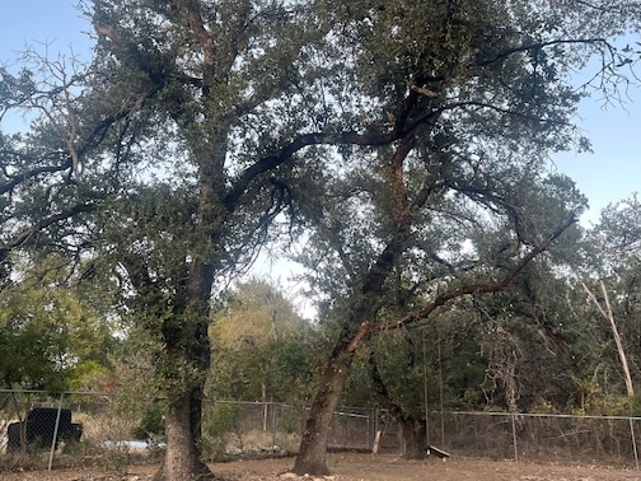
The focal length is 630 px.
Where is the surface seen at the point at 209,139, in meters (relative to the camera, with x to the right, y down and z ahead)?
(-1.75, -1.59, 10.00)

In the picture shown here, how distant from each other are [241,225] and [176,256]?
8.92 ft

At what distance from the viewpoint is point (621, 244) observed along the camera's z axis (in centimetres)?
2347

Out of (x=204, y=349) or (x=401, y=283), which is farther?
(x=401, y=283)

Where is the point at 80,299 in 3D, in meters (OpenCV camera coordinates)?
(-3.61, 0.89, 9.66)

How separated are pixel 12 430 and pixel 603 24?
42.3 feet

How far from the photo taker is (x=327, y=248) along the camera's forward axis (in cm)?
1336

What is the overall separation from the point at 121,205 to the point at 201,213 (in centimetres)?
122

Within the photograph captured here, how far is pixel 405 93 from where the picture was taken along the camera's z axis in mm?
10690

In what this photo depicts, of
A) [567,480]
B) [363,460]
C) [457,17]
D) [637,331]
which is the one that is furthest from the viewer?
[637,331]

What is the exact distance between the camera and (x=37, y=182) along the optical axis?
10.9 m

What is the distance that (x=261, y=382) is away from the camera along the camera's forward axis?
2427cm

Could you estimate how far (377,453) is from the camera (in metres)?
21.0

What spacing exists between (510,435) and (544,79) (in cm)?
1252

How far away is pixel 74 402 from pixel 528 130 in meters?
10.4

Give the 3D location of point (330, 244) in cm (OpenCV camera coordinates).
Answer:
(20, 9, 1320)

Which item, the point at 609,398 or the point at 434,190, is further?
the point at 609,398

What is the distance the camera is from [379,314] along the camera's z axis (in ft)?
46.5

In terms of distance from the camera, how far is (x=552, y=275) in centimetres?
1397

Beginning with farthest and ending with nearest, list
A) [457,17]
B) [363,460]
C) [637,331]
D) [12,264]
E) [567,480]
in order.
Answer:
[637,331], [363,460], [567,480], [12,264], [457,17]

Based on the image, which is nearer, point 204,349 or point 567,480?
point 204,349

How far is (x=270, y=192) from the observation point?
1247cm

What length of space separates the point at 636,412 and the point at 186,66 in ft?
51.8
